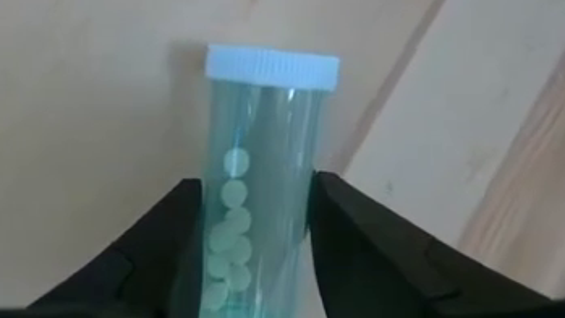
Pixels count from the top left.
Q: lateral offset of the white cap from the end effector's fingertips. 0.1 inches to the right
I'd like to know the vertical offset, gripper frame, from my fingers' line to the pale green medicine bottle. 0.2 inches up
